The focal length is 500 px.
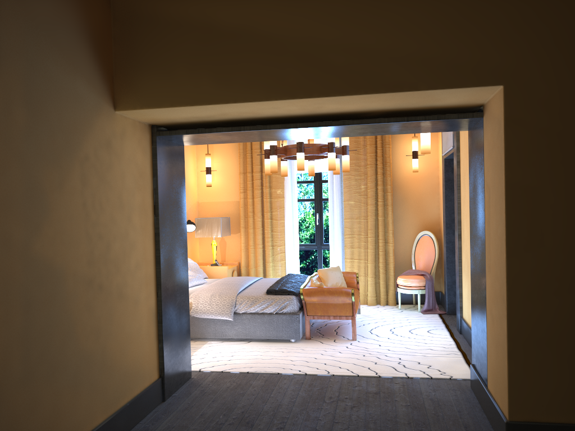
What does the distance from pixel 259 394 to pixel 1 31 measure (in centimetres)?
308

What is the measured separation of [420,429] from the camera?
3358mm

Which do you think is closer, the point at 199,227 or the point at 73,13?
the point at 73,13

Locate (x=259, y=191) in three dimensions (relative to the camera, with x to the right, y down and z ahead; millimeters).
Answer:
(-442, -555, 7913)

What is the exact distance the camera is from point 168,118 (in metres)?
3.67

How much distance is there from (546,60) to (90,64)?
2.74 m

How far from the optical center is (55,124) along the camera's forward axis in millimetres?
2742

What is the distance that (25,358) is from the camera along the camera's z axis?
2.47m

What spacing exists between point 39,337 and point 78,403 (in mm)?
564

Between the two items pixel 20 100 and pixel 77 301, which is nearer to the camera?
pixel 20 100

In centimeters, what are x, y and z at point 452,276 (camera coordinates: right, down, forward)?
(228, 70, 687)

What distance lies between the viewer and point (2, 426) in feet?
7.57

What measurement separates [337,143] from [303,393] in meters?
3.33

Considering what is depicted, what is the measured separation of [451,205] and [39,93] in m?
5.54

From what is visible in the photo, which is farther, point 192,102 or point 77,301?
point 192,102

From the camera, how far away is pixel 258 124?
4004 millimetres

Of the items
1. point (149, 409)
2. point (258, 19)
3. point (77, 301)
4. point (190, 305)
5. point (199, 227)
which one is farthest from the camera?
point (199, 227)

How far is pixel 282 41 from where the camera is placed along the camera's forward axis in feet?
10.4

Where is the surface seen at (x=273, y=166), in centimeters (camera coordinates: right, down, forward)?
(-16, -68, 577)

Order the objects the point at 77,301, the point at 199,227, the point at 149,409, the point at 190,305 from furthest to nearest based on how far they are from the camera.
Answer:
the point at 199,227, the point at 190,305, the point at 149,409, the point at 77,301

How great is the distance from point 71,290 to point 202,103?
1.42 m

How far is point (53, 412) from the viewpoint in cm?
267

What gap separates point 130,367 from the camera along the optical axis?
11.5ft
